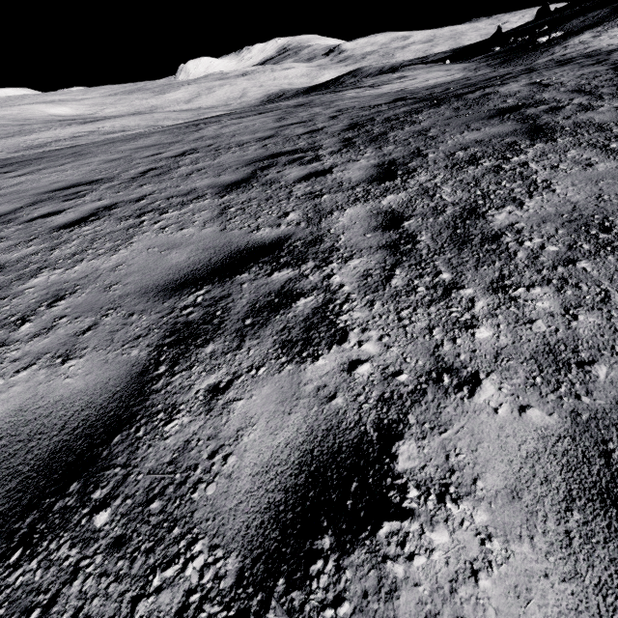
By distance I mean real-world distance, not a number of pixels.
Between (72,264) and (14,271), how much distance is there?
25.6 inches

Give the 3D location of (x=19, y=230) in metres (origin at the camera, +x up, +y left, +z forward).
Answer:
(1.09, 4.00, 4.27)

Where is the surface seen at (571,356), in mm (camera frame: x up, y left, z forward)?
(-218, -1193, 1406)

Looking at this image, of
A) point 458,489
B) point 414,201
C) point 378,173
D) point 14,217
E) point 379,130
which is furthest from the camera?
point 379,130

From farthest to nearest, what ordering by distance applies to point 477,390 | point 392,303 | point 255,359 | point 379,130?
1. point 379,130
2. point 392,303
3. point 255,359
4. point 477,390

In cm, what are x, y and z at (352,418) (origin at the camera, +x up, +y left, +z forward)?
(-47, -19, 132)

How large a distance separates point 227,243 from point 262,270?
0.70 m

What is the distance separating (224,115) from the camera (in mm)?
15562

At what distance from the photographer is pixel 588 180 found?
2.72 m

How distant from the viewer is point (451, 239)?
237cm

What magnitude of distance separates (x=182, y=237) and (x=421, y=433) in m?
2.90

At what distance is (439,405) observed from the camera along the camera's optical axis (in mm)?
1314

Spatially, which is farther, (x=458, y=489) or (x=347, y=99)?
(x=347, y=99)

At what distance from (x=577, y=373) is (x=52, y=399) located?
2571 millimetres

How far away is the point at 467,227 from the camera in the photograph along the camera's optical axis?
2.47 meters

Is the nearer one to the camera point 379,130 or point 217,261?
point 217,261

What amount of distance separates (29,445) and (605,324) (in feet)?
9.24

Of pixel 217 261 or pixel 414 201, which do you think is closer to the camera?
pixel 217 261

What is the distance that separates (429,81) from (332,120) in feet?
46.0

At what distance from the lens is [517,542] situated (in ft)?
3.05

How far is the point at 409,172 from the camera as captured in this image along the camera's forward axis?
148 inches

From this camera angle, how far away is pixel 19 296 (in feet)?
8.72

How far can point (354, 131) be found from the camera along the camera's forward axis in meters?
6.66
